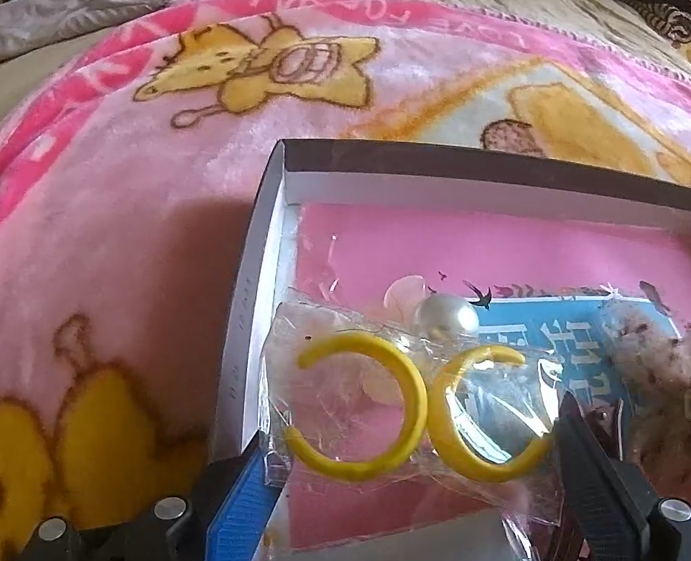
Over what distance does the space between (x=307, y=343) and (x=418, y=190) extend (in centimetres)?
13.5

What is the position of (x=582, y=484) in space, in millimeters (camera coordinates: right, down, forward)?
(52, 45, 81)

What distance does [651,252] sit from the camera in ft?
0.73

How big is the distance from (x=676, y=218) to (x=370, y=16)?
1.286 ft

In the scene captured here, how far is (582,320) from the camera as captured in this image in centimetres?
18.2

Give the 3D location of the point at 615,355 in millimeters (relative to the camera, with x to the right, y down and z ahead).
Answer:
(116, 32, 164)

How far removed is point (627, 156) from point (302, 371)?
0.33 metres

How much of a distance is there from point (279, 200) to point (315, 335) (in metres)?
0.11

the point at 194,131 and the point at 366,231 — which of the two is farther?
the point at 194,131

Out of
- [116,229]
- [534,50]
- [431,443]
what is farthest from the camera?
[534,50]

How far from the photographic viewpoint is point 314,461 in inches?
3.74

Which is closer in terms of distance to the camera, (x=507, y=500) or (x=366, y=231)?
(x=507, y=500)

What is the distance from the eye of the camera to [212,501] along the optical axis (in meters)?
0.08

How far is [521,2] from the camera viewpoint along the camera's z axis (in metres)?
0.69

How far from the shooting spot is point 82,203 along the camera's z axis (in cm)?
22.5

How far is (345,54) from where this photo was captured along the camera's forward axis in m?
0.36

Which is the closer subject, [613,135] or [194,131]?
[194,131]

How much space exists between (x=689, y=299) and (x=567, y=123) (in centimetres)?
18.4

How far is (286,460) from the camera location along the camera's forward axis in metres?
0.10

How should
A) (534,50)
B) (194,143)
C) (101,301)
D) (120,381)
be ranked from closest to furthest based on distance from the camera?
(120,381) → (101,301) → (194,143) → (534,50)

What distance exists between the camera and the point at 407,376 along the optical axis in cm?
10.2

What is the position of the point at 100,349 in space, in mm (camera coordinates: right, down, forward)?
(-104, 26, 165)

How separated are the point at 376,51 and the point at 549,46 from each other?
0.853ft
